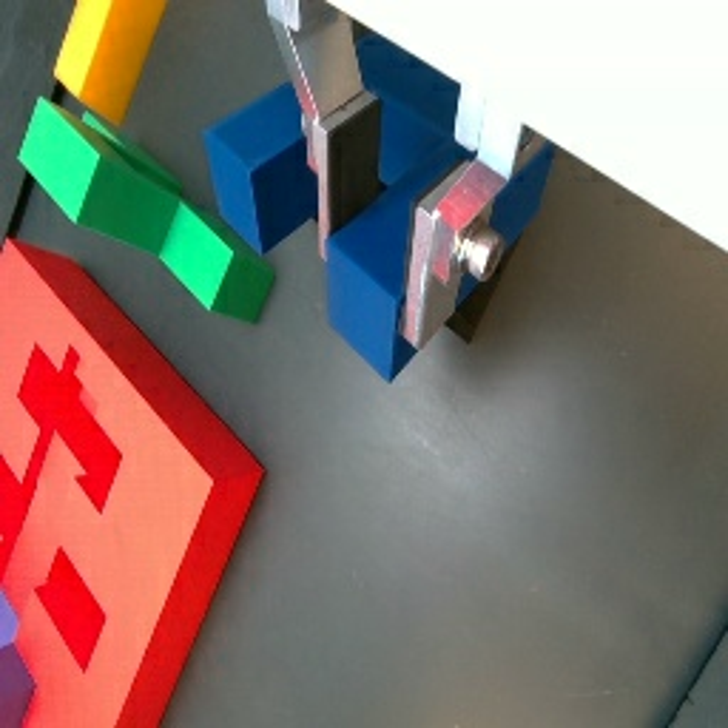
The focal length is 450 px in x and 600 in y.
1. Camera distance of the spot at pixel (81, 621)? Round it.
Looks like 12 inches.
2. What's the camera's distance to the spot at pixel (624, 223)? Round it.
I'd say 9 inches.
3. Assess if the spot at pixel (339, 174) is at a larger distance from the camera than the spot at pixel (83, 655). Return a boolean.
false
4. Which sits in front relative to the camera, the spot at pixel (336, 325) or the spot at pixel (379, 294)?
The spot at pixel (379, 294) is nearer.
